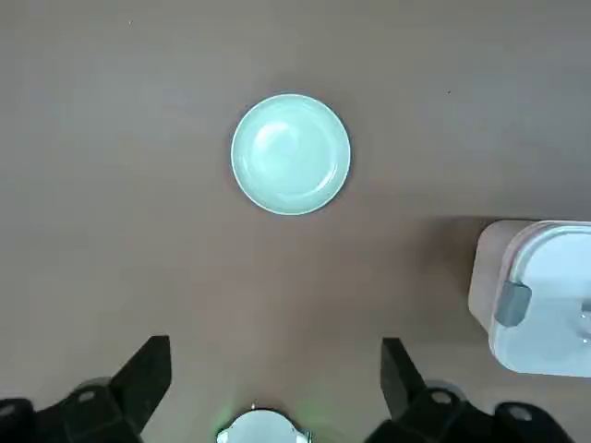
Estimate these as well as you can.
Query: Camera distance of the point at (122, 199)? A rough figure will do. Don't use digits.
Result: Twenty-five inches
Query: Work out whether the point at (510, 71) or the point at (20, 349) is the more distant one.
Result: The point at (20, 349)
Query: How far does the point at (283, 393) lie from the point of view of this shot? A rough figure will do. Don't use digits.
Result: Twenty-nine inches
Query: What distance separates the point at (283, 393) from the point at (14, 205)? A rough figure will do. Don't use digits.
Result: Twenty-four inches
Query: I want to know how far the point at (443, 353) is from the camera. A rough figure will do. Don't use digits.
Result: Twenty-eight inches
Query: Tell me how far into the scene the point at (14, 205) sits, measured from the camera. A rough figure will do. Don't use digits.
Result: Twenty-five inches
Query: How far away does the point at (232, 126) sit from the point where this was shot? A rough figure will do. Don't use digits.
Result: Twenty-four inches
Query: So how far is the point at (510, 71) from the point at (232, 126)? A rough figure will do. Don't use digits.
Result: Nineteen inches
